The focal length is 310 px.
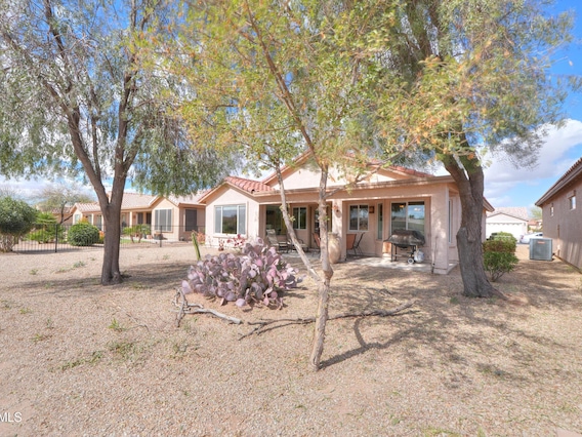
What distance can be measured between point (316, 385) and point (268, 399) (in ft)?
1.81

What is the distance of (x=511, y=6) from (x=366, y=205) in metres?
8.98

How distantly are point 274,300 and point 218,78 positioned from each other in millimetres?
3892

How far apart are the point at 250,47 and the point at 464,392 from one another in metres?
4.19

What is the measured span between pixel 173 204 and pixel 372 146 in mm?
21737

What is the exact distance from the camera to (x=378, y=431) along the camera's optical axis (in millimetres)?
2573

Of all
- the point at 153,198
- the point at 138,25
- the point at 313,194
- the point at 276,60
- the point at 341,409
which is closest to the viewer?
the point at 341,409

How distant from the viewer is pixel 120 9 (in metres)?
7.05

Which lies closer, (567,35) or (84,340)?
(84,340)

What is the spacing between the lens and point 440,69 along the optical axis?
376 centimetres

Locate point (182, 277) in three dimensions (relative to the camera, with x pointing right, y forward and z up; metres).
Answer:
(-3.10, 8.81, -1.68)

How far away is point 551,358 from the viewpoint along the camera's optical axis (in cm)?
402

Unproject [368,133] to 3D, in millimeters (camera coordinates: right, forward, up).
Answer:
(1024, 4233, 1126)

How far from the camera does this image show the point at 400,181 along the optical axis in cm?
1035

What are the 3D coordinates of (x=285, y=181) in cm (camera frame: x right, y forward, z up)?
(-30, 1524, 182)

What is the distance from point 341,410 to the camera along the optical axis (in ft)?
9.31

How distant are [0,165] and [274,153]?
266 inches

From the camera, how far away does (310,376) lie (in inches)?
136

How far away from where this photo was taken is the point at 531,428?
8.73ft

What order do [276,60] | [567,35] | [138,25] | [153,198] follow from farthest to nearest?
[153,198], [138,25], [567,35], [276,60]

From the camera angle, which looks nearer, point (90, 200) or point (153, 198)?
point (153, 198)

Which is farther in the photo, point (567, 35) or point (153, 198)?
point (153, 198)

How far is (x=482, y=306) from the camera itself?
6.23 meters
